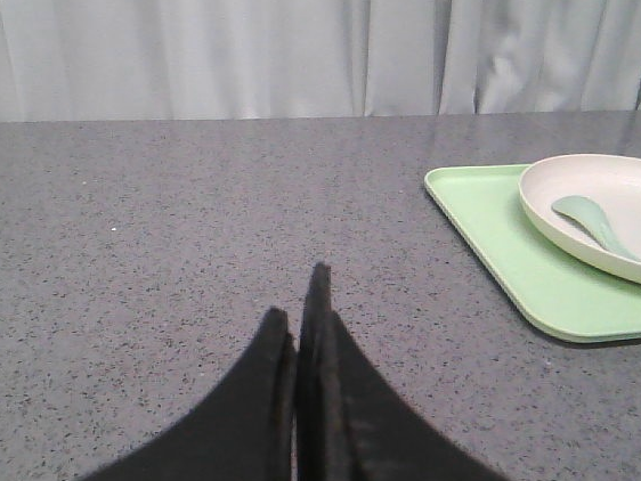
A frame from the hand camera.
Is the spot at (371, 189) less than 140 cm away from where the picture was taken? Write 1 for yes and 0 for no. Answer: 1
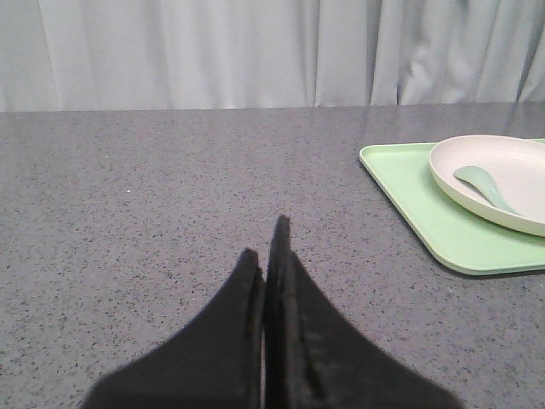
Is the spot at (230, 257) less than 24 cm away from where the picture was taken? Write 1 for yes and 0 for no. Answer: 0
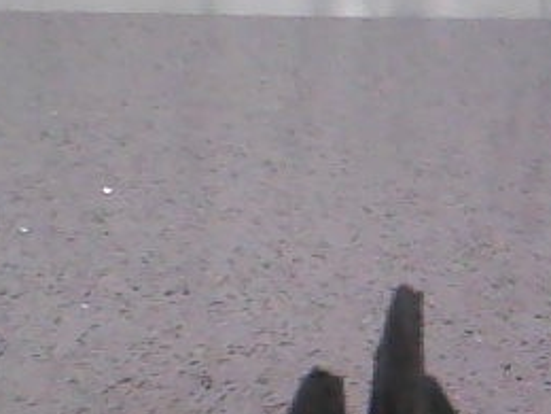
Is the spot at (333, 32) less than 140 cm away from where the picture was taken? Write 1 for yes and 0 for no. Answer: 1
